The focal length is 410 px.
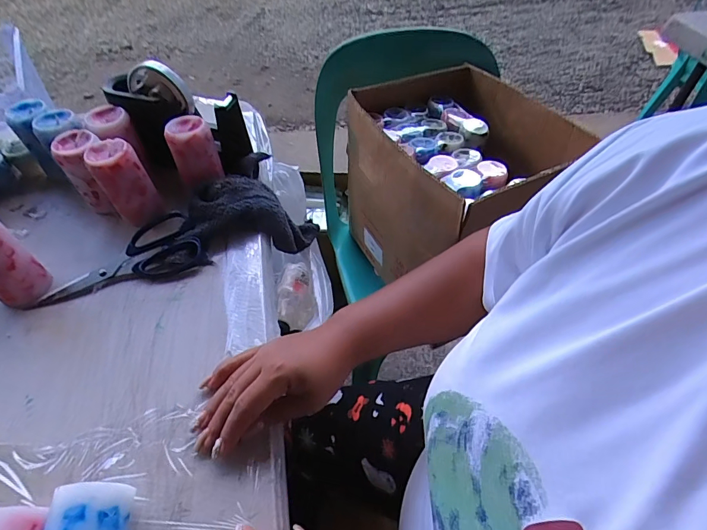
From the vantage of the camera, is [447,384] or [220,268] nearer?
[447,384]

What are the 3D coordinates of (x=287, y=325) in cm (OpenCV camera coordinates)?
(-9.8, 9.1, 61.1)

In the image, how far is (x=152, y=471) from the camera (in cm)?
32.7

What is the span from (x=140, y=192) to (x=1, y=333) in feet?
0.652

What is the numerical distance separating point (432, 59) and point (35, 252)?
76.7 centimetres

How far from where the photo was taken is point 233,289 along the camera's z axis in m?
0.442

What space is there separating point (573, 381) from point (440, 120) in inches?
25.45

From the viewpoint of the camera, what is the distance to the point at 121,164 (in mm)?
448

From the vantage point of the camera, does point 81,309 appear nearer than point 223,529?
No

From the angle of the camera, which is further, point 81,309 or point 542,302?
point 81,309

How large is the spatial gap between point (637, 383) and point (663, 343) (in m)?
0.021

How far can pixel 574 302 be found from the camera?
0.222 m

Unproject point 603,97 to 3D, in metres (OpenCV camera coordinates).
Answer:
(1.333, -0.895, 2.180)

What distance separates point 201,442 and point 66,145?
14.86 inches

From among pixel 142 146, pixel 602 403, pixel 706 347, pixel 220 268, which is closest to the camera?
pixel 706 347

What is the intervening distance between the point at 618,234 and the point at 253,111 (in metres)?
0.598

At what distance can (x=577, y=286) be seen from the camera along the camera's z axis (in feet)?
0.737

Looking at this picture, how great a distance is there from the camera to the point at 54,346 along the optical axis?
0.404m

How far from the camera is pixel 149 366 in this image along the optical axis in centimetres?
38.6

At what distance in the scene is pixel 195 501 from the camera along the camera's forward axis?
314 millimetres

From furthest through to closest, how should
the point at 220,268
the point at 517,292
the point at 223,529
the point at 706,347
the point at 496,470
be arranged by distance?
the point at 220,268
the point at 223,529
the point at 517,292
the point at 496,470
the point at 706,347

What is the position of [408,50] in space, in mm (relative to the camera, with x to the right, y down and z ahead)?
(107, -419, 799)

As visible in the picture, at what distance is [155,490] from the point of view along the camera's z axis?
318 millimetres
